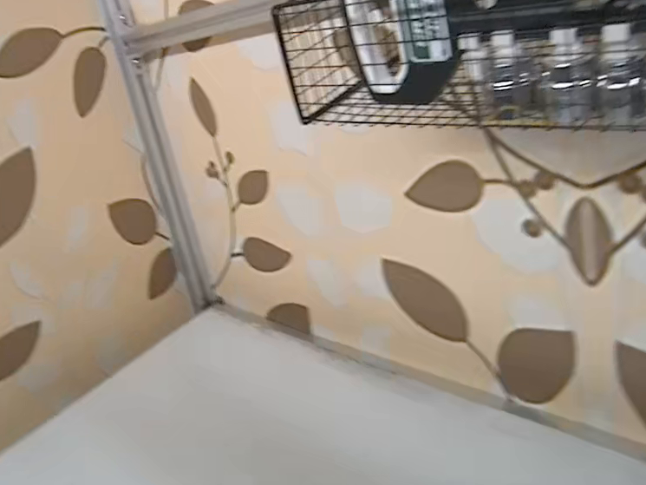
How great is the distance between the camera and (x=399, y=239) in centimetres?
68.6

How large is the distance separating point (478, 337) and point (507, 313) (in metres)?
0.049

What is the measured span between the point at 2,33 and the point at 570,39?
2.267 ft

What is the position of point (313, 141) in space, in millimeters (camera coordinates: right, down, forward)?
(-17, -112, 708)

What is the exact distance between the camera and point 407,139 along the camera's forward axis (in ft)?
2.053

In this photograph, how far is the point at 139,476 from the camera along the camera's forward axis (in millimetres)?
633

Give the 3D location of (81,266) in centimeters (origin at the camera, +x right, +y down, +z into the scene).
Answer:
(-37.3, 3.5, 84.4)

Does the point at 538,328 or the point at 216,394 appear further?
the point at 216,394

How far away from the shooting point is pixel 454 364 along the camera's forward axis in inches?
27.97

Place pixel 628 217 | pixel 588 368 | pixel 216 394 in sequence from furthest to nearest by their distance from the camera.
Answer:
1. pixel 216 394
2. pixel 588 368
3. pixel 628 217

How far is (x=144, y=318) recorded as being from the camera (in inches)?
37.18

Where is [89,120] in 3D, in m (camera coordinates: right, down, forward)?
(-0.354, -0.175, 0.831)

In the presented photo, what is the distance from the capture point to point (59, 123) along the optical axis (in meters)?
0.792

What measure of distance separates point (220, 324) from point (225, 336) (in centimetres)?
4.2

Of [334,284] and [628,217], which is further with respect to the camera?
[334,284]

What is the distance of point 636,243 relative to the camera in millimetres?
537

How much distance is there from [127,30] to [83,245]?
31.0 centimetres

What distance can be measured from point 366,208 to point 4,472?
0.542 metres

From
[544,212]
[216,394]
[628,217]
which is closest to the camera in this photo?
[628,217]

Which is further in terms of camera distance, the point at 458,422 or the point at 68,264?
the point at 68,264

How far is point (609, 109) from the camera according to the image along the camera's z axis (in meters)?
0.348

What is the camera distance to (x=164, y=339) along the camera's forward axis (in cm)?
88.8

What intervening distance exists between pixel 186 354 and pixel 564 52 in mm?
638
